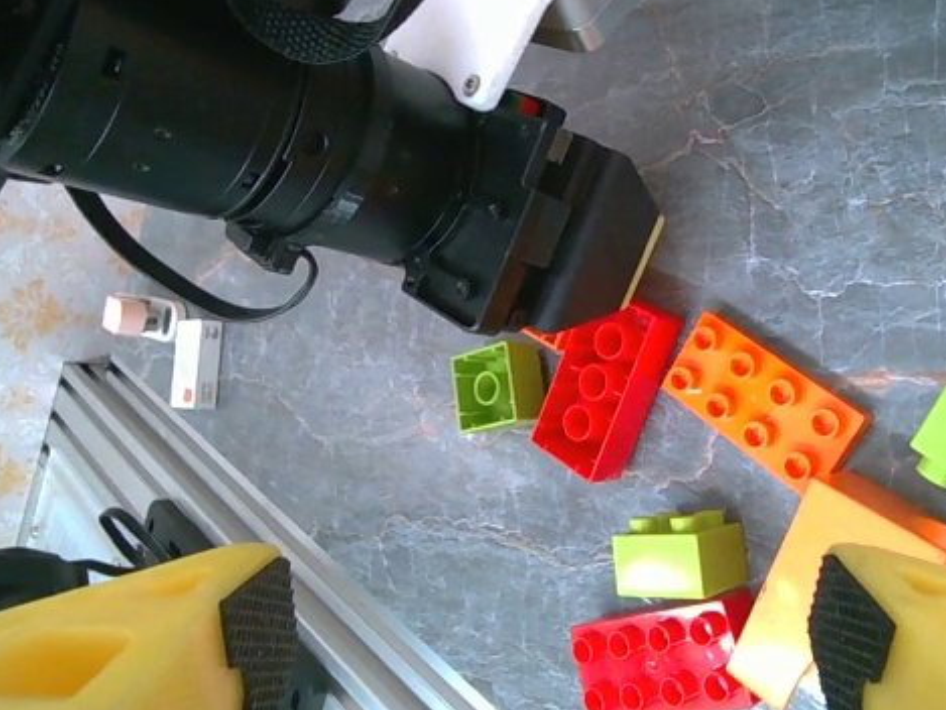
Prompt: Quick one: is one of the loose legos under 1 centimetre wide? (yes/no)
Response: No.

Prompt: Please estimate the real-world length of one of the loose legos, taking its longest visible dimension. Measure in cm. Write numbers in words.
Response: Four centimetres.

